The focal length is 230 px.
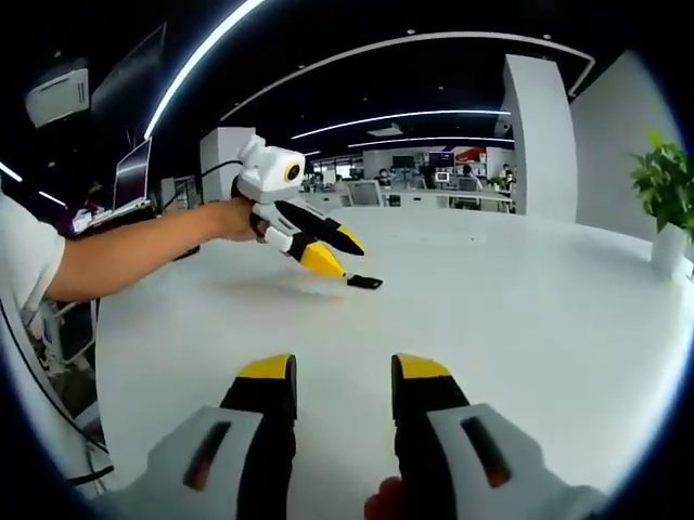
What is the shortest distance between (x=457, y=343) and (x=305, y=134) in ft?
18.371

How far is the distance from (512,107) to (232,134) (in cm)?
501.7

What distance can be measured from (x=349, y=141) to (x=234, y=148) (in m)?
2.567

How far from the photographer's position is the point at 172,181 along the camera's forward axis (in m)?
4.177

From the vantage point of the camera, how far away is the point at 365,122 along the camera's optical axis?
4.498m

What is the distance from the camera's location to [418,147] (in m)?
4.689

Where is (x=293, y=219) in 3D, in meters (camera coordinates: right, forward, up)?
(-0.072, 0.305, 0.053)

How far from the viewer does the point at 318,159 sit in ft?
16.240

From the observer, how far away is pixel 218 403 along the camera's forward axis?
11.5cm

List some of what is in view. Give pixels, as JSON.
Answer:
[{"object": "potted plant", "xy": [667, 206]}]

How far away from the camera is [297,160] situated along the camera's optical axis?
26.4 cm

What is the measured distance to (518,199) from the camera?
2113mm

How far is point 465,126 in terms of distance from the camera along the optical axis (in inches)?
162.55

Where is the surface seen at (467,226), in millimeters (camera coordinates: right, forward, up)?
(330, 557, 85)

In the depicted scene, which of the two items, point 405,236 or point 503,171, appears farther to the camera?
point 503,171

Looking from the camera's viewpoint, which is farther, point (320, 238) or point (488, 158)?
point (488, 158)

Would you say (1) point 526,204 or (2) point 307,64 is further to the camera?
(2) point 307,64

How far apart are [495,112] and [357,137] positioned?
310.0cm
